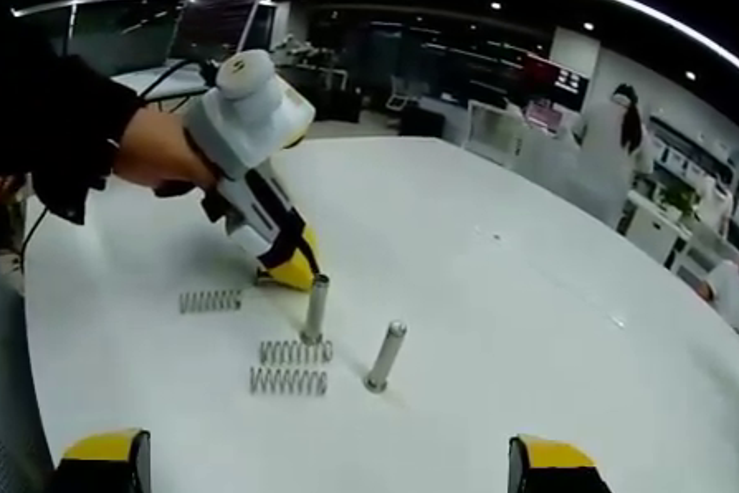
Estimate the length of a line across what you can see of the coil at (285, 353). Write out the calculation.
Actual size ≈ 5.6 cm
Endpoints: (260, 353), (333, 353)
Size in pixels = 333 − 260 = 73 px
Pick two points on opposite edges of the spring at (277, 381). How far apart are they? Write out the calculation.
Actual size ≈ 5.4 cm
Endpoints: (250, 380), (326, 383)
Size in pixels = √((326 − 250)² + (383 − 380)²) = 76 px
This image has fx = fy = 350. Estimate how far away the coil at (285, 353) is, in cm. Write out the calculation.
Depth = focal length × actual size / size in pixels = 350 × 5.6 / 73 = 26.8 cm
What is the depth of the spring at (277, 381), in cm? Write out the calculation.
Depth = focal length × actual size / size in pixels = 350 × 5.4 / 76 = 24.9 cm
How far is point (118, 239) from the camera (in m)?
0.348
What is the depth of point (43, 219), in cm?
36.2
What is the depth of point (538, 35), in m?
3.129
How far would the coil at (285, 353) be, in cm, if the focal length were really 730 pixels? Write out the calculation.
Depth = focal length × actual size / size in pixels = 730 × 5.6 / 73 = 56.0 cm
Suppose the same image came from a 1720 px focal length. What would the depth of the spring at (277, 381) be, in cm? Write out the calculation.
Depth = focal length × actual size / size in pixels = 1720 × 5.4 / 76 = 122.2 cm
